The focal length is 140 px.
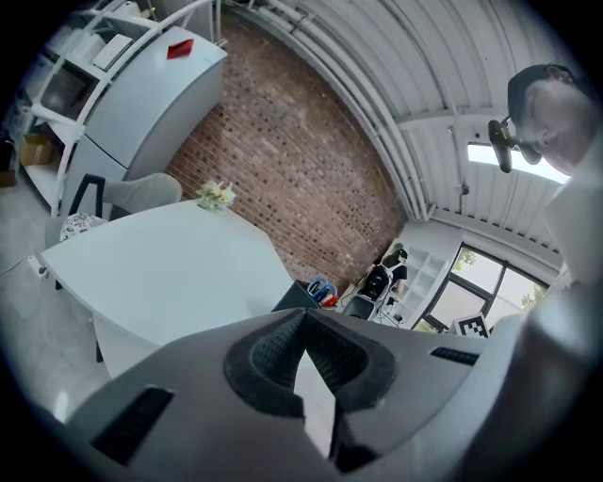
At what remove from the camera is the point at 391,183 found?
6.863 feet

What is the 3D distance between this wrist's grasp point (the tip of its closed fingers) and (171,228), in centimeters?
44.6

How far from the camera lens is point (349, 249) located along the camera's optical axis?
84.22 inches

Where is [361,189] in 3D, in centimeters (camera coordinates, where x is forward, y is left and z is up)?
(185.8, -81.9, 69.0)

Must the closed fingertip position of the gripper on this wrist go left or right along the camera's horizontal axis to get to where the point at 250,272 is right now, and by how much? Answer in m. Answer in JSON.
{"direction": "left", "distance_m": 0.188}

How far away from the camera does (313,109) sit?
123.2 centimetres

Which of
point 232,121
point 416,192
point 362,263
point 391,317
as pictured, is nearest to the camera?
point 232,121

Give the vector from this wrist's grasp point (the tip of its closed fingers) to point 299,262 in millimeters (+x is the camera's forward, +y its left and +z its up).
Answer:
(1699, 58, -251)

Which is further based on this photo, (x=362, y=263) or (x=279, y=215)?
(x=362, y=263)

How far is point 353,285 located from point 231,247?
2.40 m

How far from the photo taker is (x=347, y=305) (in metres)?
1.53

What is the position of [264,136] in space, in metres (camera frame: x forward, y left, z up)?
(1.161, 0.370, 0.984)

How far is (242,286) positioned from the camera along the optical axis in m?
0.36

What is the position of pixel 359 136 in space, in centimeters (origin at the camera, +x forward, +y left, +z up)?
(156.3, -74.4, 135.8)

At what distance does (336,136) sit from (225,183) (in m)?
1.35

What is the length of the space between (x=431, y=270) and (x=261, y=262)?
2507mm

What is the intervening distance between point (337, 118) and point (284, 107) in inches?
26.24

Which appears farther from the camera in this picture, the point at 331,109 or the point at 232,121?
the point at 331,109

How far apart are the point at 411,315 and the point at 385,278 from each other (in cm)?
96.8

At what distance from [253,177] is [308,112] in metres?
0.94

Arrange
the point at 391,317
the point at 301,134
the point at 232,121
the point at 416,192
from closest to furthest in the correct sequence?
the point at 232,121, the point at 301,134, the point at 391,317, the point at 416,192

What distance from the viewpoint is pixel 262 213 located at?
141.5 cm

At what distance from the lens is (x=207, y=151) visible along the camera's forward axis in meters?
1.00

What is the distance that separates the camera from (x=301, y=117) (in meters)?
1.22

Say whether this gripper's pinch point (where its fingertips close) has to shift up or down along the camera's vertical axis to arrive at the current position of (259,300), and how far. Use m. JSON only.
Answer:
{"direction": "down", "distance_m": 0.114}

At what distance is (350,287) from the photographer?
93.70 inches

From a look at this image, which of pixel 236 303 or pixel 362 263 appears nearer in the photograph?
pixel 236 303
